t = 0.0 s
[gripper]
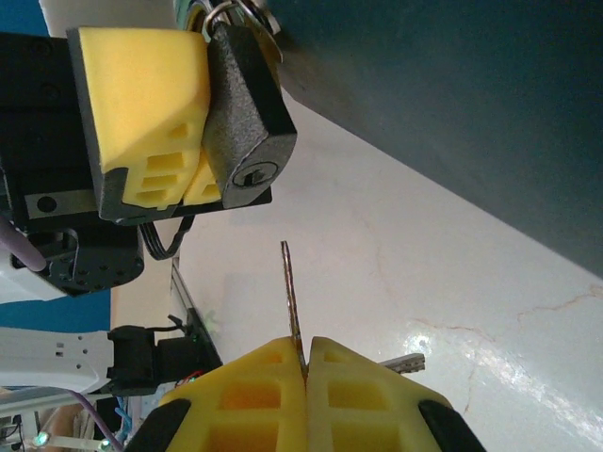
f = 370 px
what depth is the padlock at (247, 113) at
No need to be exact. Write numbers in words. eight centimetres
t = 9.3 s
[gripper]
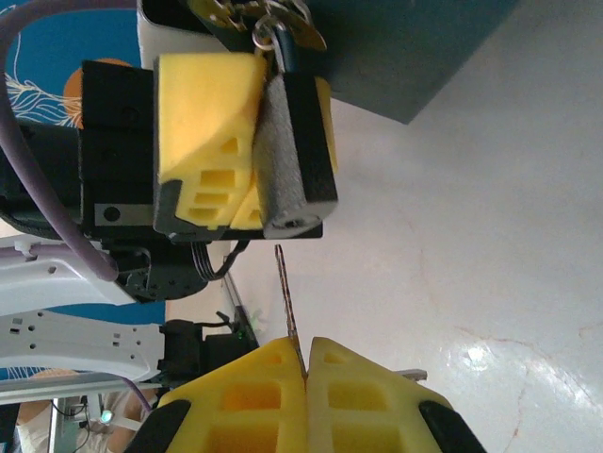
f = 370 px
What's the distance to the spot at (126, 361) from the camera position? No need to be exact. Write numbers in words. forty-five centimetres
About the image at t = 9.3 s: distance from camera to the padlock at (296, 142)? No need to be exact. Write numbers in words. seven centimetres
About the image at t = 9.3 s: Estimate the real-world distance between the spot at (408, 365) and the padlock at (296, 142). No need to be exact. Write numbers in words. seventeen centimetres
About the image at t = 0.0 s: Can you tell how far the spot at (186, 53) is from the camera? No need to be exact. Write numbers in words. eight centimetres
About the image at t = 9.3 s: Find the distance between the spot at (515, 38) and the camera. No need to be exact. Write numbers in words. fifteen centimetres
